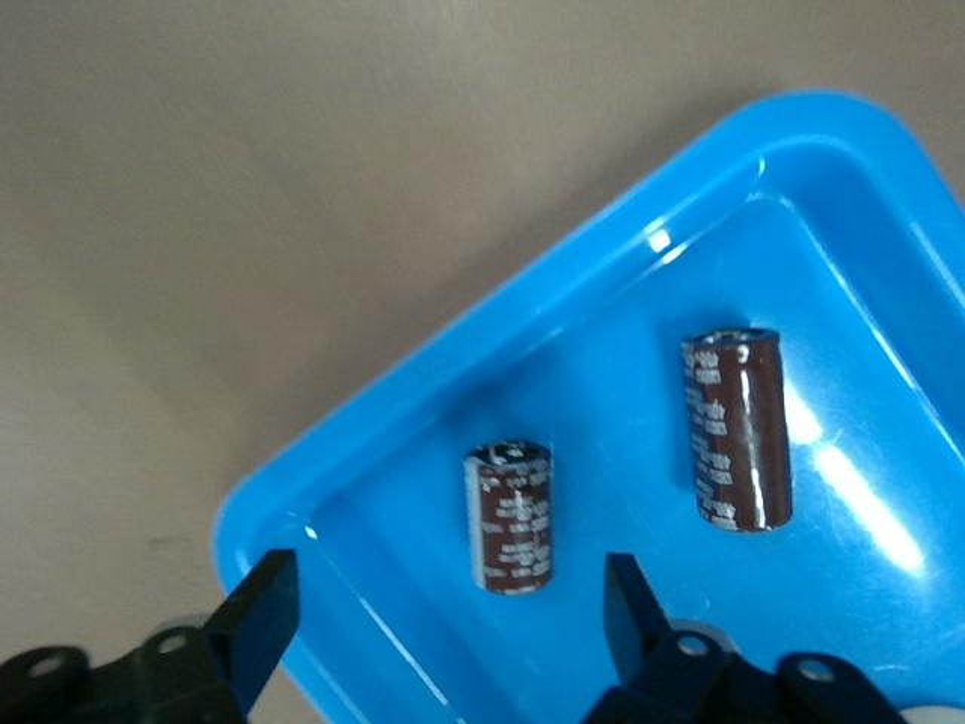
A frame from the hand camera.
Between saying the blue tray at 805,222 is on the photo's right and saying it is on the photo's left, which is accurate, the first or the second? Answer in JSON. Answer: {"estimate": "the first"}
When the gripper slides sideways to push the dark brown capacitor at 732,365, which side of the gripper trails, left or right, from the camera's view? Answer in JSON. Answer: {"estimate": "left"}
